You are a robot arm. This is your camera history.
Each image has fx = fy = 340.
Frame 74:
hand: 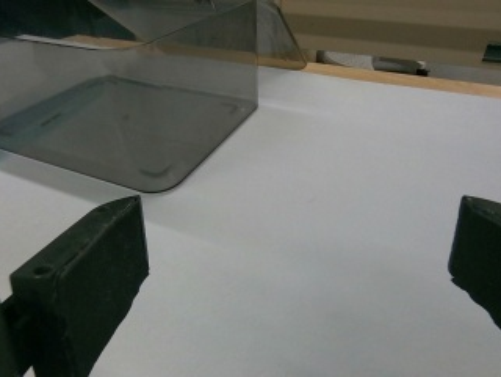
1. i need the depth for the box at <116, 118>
Approx. 20.5 centimeters.
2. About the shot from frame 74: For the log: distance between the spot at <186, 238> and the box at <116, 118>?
Approx. 8.2 centimeters.
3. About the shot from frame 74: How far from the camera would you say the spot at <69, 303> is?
Approx. 6.3 centimeters.
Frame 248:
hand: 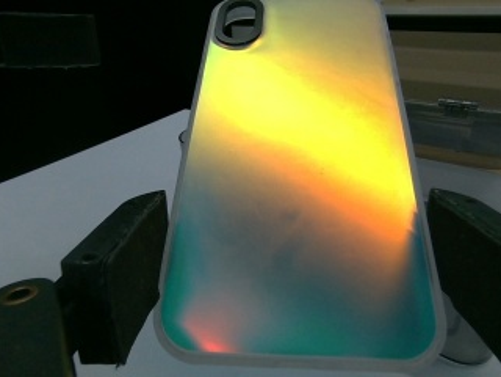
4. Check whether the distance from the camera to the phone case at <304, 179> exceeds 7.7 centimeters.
Yes.
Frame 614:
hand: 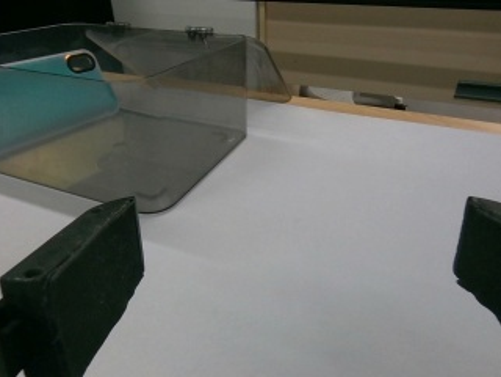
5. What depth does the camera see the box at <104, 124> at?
Approx. 21.9 centimeters.
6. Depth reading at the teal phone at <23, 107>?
Approx. 24.3 centimeters.
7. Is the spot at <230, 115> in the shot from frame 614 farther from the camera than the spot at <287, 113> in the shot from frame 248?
Yes.
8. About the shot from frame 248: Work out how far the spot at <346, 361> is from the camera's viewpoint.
Approx. 7.9 centimeters.
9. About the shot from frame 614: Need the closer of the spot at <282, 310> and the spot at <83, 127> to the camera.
The spot at <282, 310>.
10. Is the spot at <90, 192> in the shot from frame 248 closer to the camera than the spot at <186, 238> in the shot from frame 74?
No.
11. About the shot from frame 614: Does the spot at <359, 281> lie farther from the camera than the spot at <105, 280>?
Yes.
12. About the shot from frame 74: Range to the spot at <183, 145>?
Approx. 23.9 centimeters.
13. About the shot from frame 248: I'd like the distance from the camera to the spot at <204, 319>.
Approx. 8.5 centimeters.
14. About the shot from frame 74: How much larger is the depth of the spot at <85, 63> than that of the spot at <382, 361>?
Approx. 4.7 centimeters.
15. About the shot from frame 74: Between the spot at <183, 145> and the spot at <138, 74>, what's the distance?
Approx. 6.1 centimeters.
